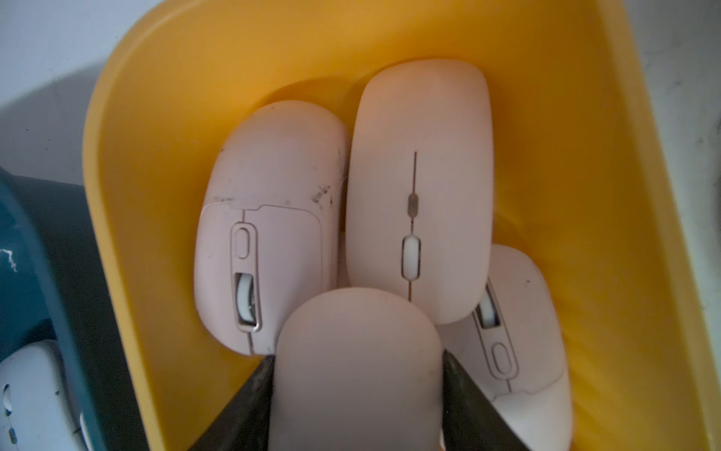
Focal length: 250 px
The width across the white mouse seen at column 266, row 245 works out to 5 centimeters.
